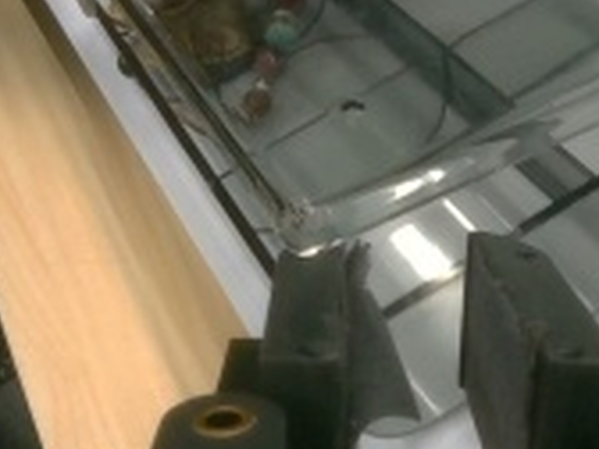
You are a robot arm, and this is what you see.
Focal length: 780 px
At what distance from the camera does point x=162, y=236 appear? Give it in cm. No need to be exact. 22 cm
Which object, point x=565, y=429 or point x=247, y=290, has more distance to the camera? point x=247, y=290
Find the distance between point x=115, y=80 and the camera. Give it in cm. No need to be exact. 23 cm
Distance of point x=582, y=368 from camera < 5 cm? nope
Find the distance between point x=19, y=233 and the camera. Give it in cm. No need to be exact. 24 cm
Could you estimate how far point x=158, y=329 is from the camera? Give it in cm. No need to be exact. 20 cm
